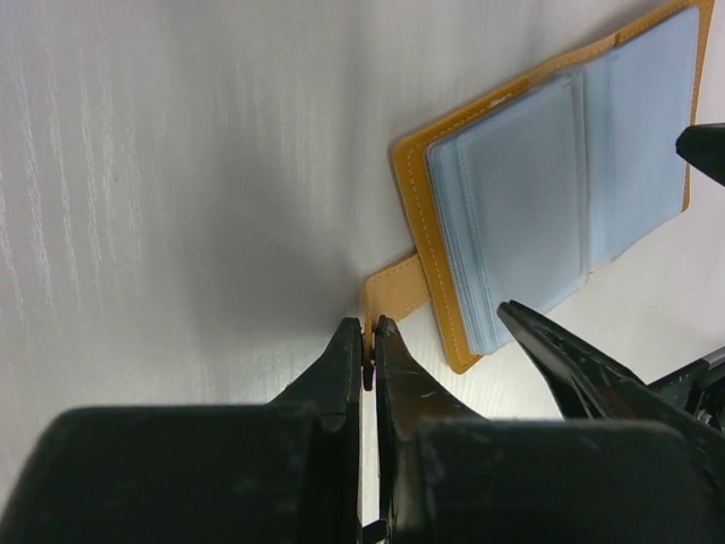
Q: Say the depth of the spot at pixel <571, 224>. Reply in plain English.
A: Approximately 17.6 centimeters.
Q: Guess how far the spot at pixel <179, 128> is from the lens. Reply in plain English.
A: Depth: 10.2 centimeters.
Q: Kindly provide the distance between the spot at pixel <571, 224> and the spot at pixel <126, 143>. Reply in plain English.
A: That's roughly 15.6 centimeters.
Q: Please tell me the depth of the spot at pixel <196, 127> as seen from the camera. Reply in plain English.
A: Looks like 10.4 centimeters.
